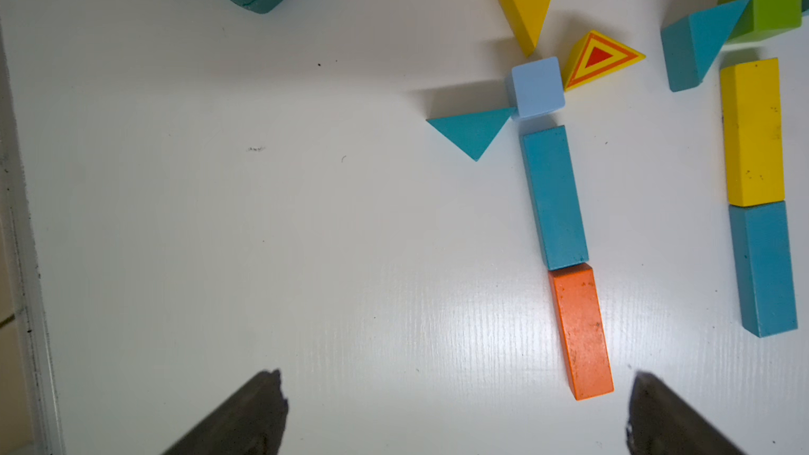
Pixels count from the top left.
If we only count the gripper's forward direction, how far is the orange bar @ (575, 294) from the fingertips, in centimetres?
The orange bar @ (575, 294): 12.9 cm.
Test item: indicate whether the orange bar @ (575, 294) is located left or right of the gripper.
Right for the orange bar @ (575, 294).
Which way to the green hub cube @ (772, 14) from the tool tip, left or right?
right
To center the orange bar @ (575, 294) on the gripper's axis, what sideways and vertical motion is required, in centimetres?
To line the gripper up with the orange bar @ (575, 294) in its own frame, it should move 8.3 cm right and 8.5 cm down.
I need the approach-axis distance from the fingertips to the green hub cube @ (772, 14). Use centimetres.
The green hub cube @ (772, 14) is 17.6 cm ahead.
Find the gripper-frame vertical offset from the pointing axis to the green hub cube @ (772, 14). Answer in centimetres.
The up/down offset of the green hub cube @ (772, 14) from the tool axis, in the end effector's frame, is 8.1 cm up.
